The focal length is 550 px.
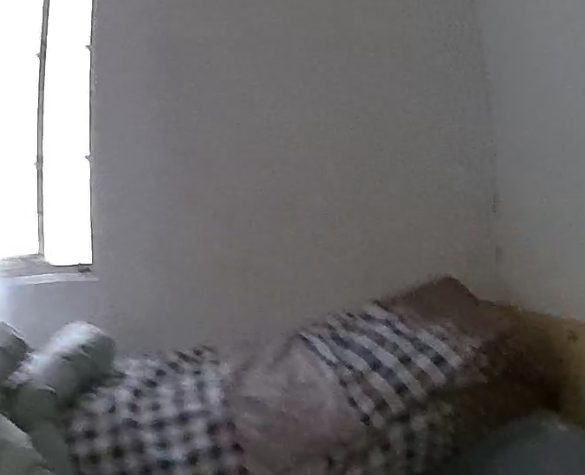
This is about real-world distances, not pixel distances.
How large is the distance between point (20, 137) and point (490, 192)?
4.728 feet

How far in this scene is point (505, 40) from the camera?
1.43 meters

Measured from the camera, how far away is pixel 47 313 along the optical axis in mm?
1425

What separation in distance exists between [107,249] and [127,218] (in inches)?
4.14

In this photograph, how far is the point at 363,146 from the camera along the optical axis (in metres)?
1.53

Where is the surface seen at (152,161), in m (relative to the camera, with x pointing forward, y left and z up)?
(1.474, 0.381, 0.218)

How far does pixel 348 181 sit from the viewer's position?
1521 millimetres

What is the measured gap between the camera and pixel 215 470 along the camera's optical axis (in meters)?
0.94

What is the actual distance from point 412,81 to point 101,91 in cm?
89.8

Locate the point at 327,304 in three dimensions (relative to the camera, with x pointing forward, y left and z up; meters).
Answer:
(1.496, -0.095, -0.184)

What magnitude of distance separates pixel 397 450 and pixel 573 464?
0.35m

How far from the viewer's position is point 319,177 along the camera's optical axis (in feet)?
4.96

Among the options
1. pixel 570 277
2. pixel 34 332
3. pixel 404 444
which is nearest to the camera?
pixel 404 444

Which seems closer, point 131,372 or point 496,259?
point 131,372

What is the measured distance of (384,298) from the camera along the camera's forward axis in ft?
4.77

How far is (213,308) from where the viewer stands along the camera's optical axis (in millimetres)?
1468

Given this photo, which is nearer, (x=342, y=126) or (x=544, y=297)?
(x=544, y=297)

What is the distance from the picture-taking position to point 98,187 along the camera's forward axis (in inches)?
57.36

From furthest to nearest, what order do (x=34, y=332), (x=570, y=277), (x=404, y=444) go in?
(x=34, y=332)
(x=570, y=277)
(x=404, y=444)

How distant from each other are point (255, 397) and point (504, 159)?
3.273ft

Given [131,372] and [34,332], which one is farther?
[34,332]

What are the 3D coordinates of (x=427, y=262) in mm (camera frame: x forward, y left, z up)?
(1533, -385, -62)

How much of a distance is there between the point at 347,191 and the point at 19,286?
0.97 metres
